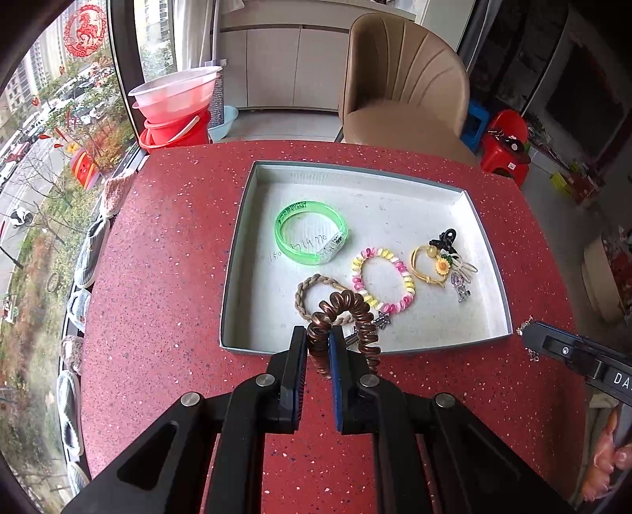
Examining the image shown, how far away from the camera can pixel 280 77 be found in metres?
1.10

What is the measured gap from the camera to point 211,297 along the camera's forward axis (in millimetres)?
217

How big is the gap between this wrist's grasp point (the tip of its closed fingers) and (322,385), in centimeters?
9.1

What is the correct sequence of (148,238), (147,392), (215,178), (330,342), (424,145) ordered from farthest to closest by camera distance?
1. (424,145)
2. (215,178)
3. (148,238)
4. (147,392)
5. (330,342)

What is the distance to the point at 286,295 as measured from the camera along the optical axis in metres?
0.23

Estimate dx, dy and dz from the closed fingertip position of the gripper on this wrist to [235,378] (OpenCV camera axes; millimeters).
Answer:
(-72, 59, 56)

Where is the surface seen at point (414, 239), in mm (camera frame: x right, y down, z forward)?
(116, -37, 276)

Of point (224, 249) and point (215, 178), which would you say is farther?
point (215, 178)

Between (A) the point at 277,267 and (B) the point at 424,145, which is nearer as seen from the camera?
(A) the point at 277,267

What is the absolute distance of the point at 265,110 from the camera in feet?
4.48

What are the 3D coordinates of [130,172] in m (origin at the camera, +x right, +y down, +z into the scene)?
(-0.774, -0.402, 0.722)

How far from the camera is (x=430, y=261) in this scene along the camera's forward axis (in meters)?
0.26

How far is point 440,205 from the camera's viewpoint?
12.42 inches

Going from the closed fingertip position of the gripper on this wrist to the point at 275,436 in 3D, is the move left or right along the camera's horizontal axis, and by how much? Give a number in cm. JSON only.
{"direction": "left", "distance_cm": 3.6}

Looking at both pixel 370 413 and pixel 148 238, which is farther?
pixel 148 238

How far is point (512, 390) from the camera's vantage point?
20.2cm

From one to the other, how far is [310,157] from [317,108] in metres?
1.34

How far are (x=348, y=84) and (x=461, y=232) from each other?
2.022 ft

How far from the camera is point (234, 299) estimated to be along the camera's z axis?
0.668 ft

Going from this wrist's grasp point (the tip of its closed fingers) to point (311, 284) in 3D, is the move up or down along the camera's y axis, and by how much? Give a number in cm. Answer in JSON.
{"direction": "up", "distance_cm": 2.1}

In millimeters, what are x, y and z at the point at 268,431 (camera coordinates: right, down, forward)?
(-16, 52, 66)

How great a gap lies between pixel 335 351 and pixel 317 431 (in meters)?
0.13

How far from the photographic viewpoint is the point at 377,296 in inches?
9.27

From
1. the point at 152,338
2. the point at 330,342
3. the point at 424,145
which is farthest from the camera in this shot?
the point at 424,145

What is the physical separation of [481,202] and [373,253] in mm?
269

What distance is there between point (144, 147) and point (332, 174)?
37.22 inches

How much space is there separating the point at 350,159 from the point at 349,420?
1.155ft
